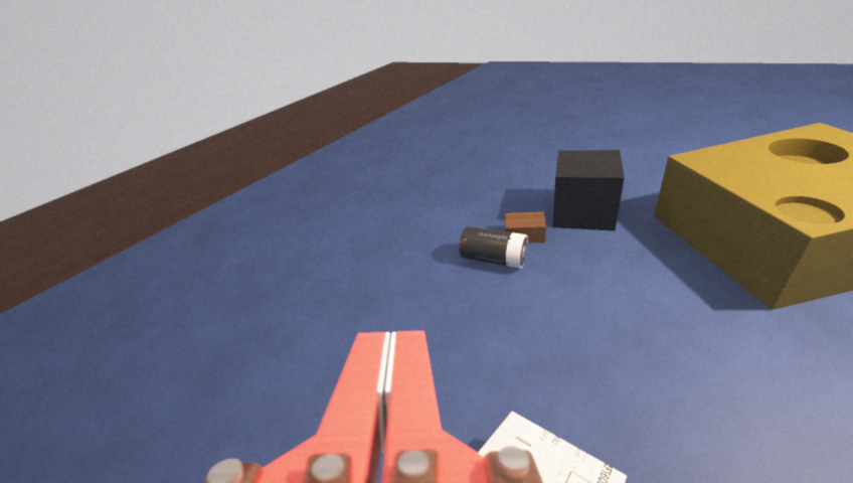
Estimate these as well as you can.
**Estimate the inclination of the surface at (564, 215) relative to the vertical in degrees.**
0

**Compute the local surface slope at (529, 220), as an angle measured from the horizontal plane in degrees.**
0

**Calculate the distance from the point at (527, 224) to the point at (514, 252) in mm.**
52

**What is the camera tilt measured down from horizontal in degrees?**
36

